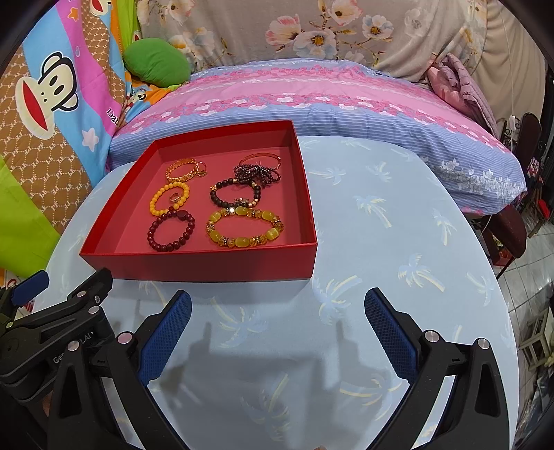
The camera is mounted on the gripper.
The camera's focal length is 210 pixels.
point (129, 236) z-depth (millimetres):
229
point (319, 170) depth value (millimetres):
283
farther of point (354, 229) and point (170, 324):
point (354, 229)
